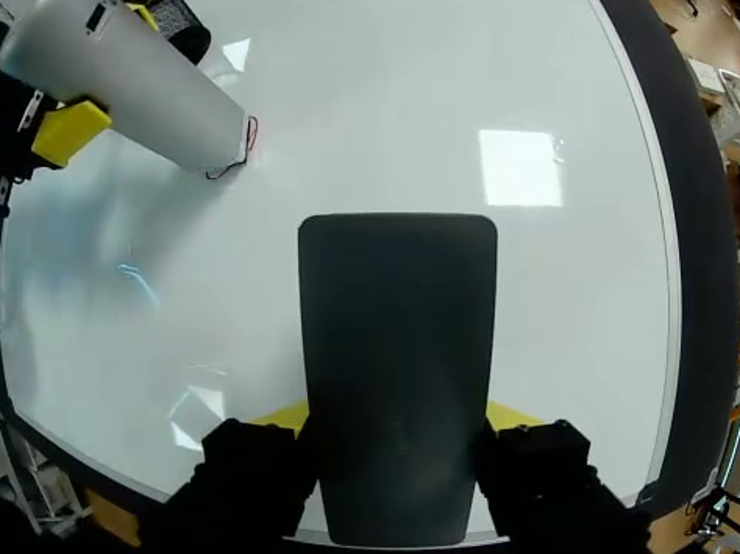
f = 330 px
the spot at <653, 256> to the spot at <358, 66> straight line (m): 0.270
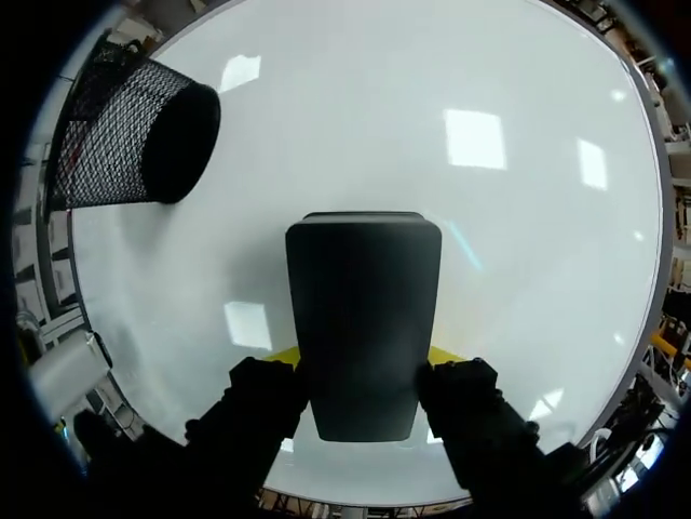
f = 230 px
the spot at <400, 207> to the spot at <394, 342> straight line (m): 0.055
